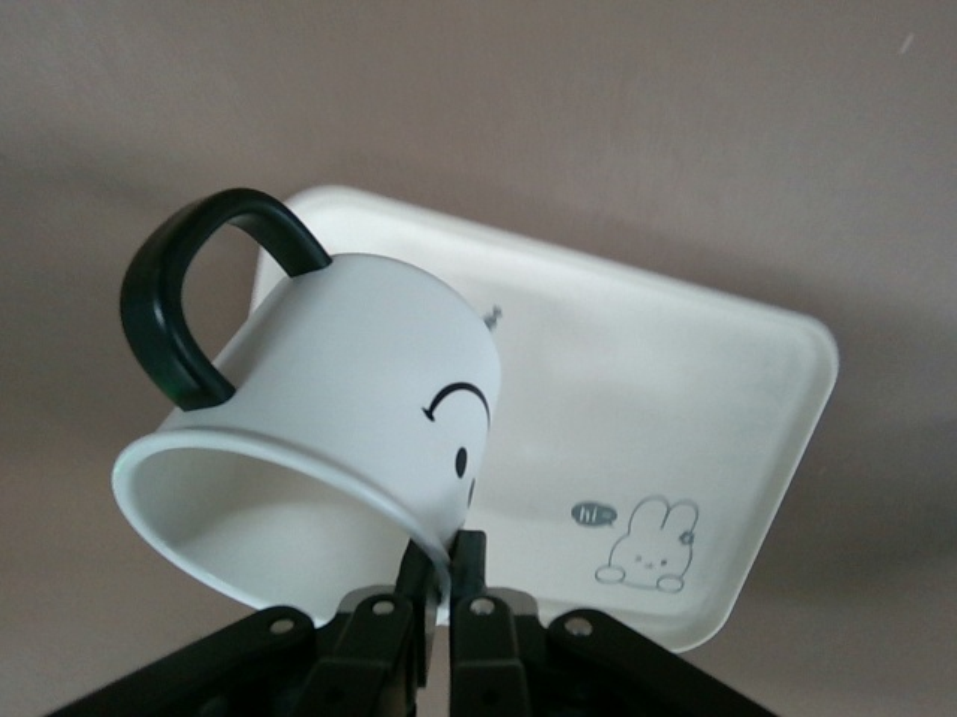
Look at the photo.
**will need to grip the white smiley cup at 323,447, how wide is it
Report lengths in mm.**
87

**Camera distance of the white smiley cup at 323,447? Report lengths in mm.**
121

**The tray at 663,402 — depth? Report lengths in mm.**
320

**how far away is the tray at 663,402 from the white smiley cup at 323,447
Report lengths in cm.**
23.9

